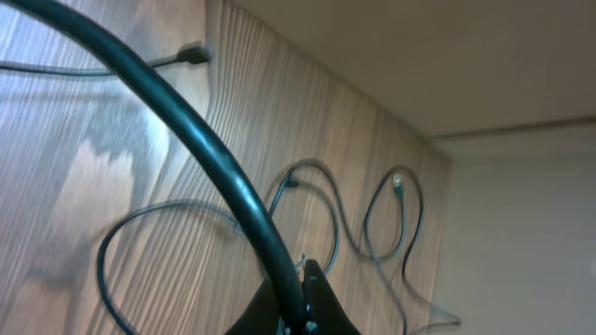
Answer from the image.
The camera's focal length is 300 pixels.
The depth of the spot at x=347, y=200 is 47.4 centimetres.
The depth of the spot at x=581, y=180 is 50.1 centimetres.
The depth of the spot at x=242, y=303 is 36.3 centimetres.
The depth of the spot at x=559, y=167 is 52.8 centimetres.
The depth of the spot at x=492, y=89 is 40.8 centimetres.
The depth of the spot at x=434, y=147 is 62.6 centimetres.
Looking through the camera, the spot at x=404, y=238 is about 56.1 centimetres away.
